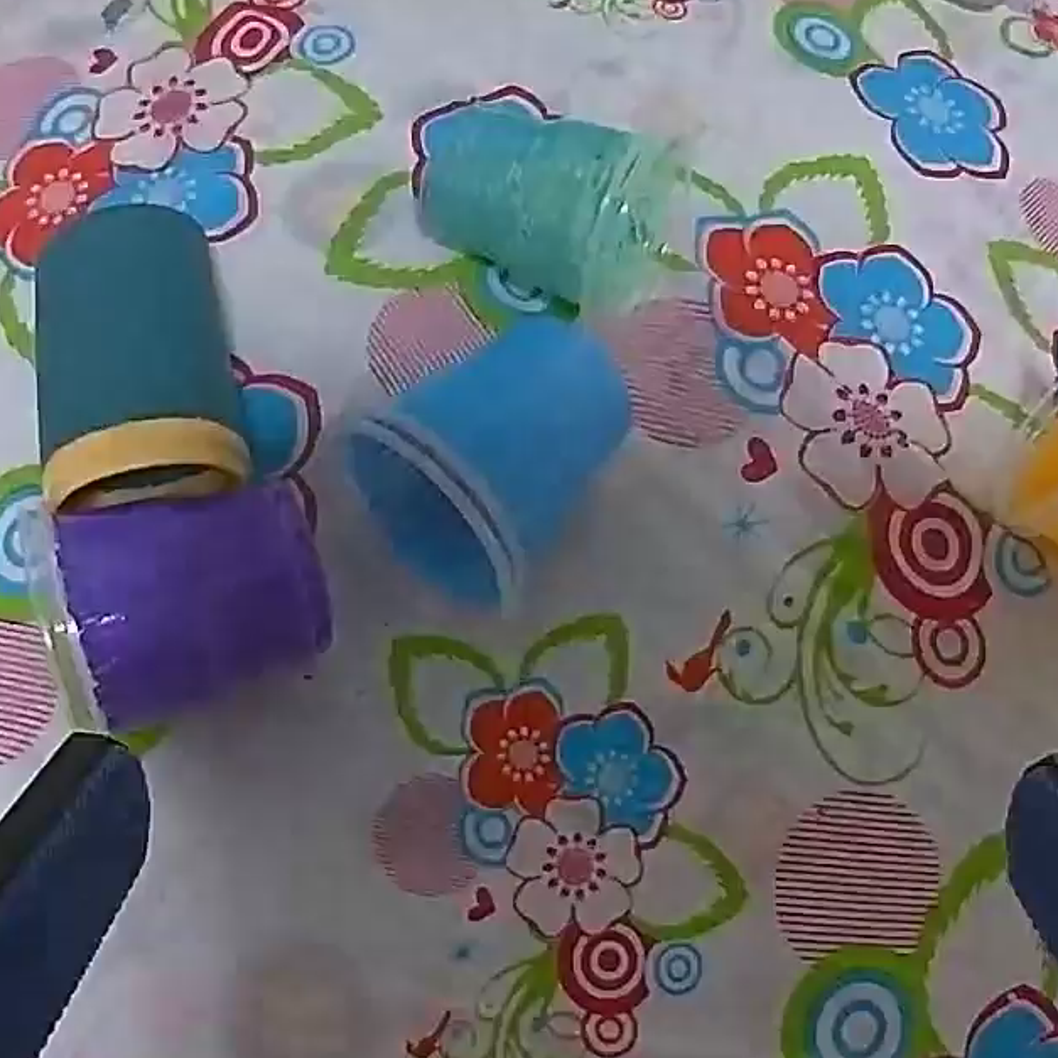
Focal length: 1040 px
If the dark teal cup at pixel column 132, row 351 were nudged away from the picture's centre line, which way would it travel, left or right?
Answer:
left
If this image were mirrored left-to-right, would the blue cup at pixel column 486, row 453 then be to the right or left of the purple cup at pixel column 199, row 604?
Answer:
left
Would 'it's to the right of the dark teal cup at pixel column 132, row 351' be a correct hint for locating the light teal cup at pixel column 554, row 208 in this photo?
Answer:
yes
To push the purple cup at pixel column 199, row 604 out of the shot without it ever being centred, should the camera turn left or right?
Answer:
right
